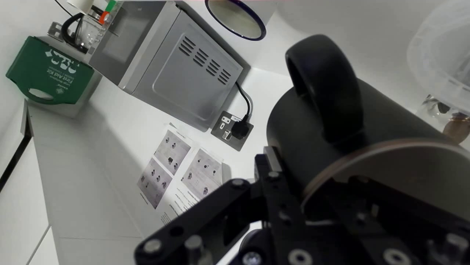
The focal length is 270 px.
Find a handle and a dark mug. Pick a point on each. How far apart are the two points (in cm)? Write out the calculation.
Handle: pixel (318, 66), depth ≈ 11.9 cm
Dark mug: pixel (343, 133), depth ≈ 12.3 cm
Gap in the image plane ≈ 3.2 cm
Depth gap = 12.3 - 11.9 = 0.4 cm
Total distance = √(gap in the image plane² + depth gap²) = √(3.2² + 0.4²) = 3.2 cm
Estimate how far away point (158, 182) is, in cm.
80.4
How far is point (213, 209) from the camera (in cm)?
10.2
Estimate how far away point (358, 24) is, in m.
0.353
